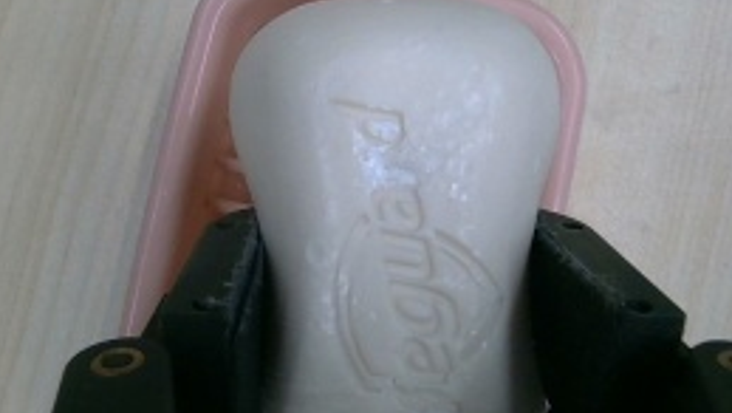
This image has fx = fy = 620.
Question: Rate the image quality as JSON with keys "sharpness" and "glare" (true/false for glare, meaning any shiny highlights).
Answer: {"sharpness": "slightly soft", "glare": true}

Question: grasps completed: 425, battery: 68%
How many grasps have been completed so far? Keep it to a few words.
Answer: 425 grasps

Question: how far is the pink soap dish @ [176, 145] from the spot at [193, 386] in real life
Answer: 0.072 m

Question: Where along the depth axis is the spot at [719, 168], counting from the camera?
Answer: 0.162 m

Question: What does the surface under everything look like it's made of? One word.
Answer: Wood

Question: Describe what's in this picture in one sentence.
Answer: A black two-fingered gripper is around a white bar of soap with embossed lettering, which sits in a pink dish on a pale wood-look surface.

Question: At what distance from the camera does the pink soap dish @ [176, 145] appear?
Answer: 0.128 m

